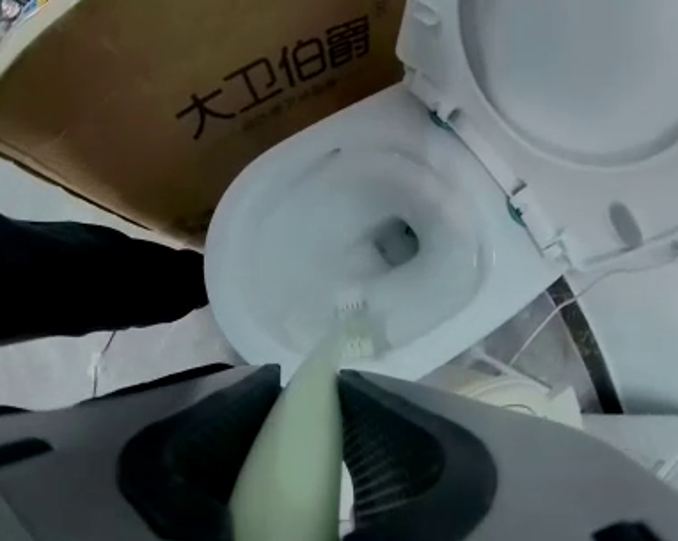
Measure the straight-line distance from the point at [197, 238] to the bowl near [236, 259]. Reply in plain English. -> The actual distance between the point at [197, 238] and the bowl near [236, 259] is close to 34.7 centimeters.
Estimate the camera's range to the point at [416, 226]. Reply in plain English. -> From the look of it, the point at [416, 226] is 48.5 centimeters from the camera.
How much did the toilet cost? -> Can't tell from the photo.
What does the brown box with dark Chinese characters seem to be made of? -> Cardboard.
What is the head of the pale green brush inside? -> The brush head is inside the white toilet bowl.
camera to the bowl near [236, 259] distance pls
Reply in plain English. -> Relative to the camera, the bowl near [236, 259] sits at a depth of 35.1 centimeters.
